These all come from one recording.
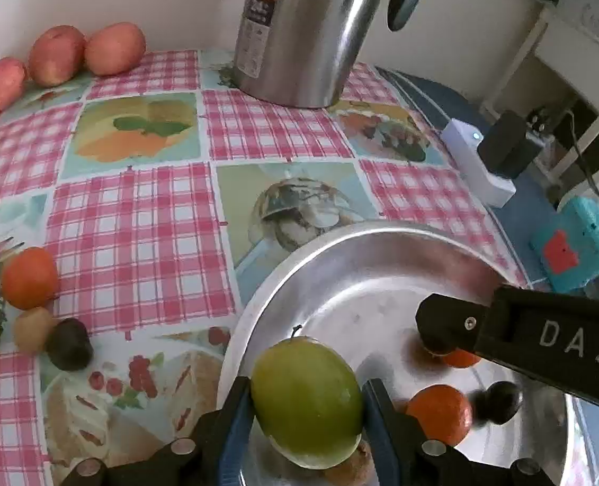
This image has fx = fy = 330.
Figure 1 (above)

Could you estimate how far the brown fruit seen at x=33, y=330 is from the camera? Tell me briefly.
Close to 11.9 centimetres.
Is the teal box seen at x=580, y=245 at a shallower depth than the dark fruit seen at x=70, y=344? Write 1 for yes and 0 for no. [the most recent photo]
0
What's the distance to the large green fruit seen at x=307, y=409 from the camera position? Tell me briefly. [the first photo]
Roughly 9.1 centimetres from the viewpoint.
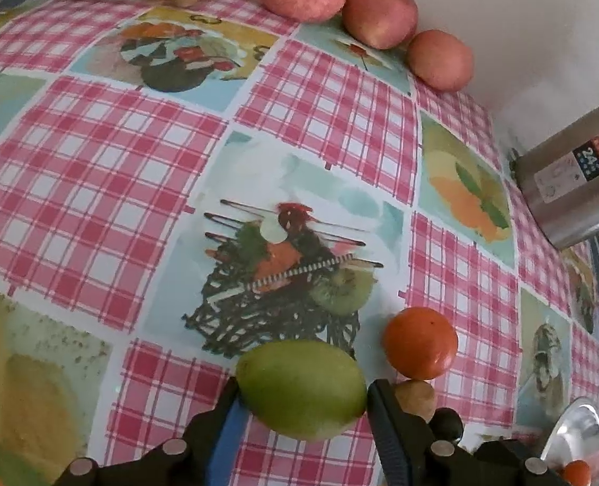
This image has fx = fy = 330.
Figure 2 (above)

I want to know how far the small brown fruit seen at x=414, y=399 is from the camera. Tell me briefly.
Its depth is about 12.8 centimetres.
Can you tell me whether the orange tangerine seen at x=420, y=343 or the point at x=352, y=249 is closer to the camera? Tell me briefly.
The orange tangerine seen at x=420, y=343 is in front.
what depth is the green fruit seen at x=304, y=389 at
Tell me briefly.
Approximately 9.6 centimetres.
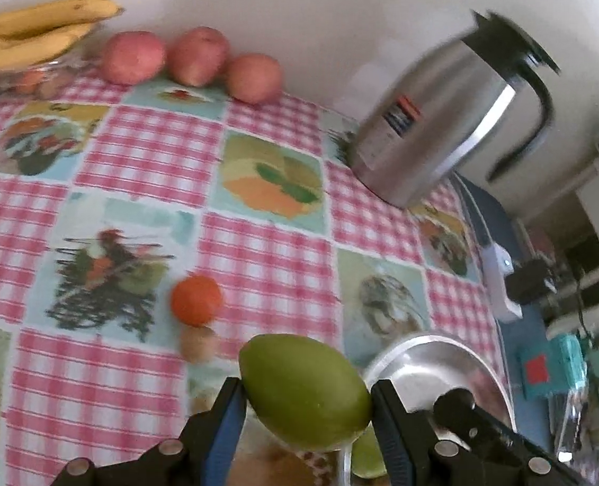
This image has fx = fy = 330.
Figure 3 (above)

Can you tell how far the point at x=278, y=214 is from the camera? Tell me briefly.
That's 30.2 centimetres.
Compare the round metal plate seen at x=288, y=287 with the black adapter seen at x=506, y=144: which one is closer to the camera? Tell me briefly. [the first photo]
The round metal plate, it seems.
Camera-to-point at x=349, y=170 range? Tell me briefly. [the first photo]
Estimated at 26.8 centimetres.
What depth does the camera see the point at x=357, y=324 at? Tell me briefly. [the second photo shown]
It's roughly 15.3 centimetres from the lens.
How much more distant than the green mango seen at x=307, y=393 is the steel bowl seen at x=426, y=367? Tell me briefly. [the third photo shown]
Around 18.3 centimetres deeper.
